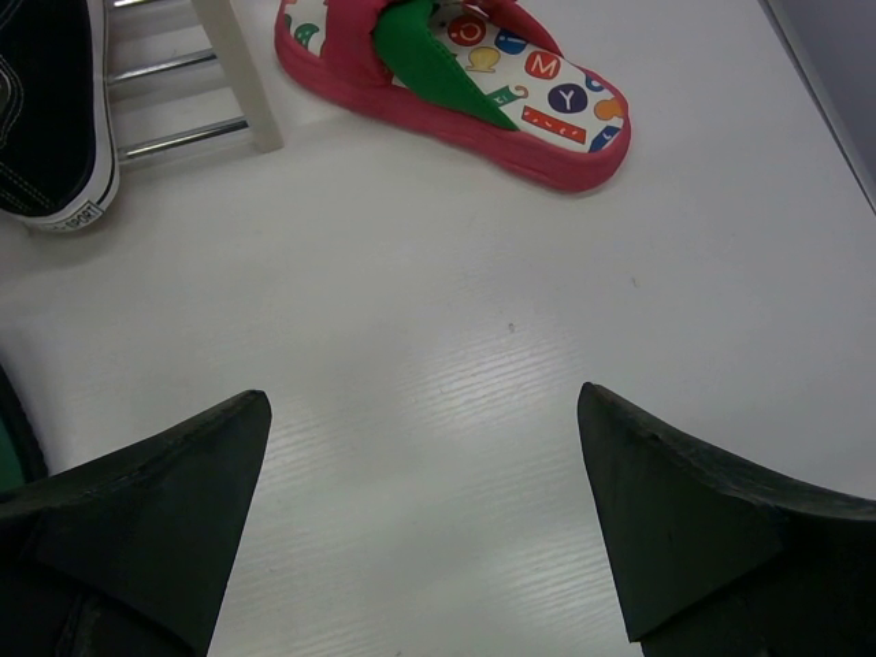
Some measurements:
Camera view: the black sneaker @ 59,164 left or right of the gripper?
left
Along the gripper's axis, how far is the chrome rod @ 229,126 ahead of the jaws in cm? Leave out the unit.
26.4
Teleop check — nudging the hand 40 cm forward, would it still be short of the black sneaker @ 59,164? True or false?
False
